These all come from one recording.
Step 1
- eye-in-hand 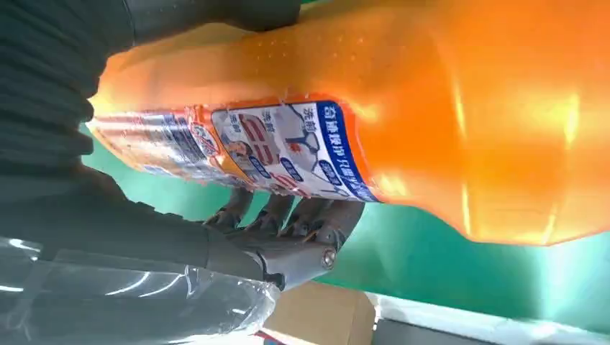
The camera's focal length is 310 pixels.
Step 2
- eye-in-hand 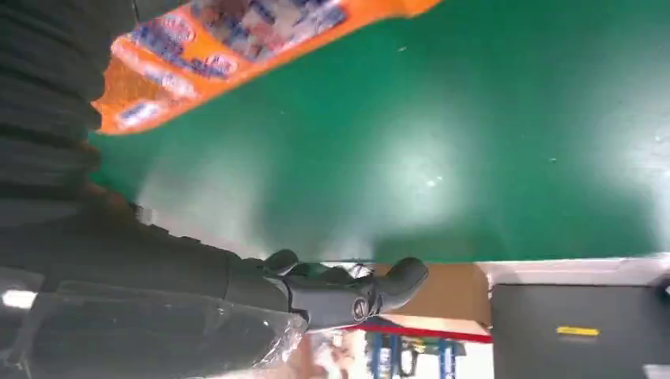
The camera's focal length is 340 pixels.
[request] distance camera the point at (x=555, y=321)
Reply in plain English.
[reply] It's 782mm away.
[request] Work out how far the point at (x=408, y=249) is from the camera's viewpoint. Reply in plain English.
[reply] Its depth is about 664mm.
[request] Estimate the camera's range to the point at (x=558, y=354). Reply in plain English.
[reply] Around 739mm.
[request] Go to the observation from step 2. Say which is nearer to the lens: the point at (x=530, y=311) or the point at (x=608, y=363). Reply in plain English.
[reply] The closer one is the point at (x=608, y=363).
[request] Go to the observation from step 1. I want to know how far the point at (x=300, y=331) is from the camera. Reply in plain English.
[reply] Depth: 609mm.
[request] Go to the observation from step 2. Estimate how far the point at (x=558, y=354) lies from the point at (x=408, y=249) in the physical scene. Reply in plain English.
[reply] About 431mm.
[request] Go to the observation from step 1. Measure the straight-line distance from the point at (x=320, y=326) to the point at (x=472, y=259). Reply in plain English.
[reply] About 359mm apart.
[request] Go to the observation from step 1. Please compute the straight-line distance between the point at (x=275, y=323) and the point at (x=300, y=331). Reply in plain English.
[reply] My estimate is 58mm.
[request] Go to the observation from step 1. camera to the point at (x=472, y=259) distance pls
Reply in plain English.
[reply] Roughly 350mm from the viewpoint.
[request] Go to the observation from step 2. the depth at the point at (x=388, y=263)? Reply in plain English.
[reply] 796mm, roughly.
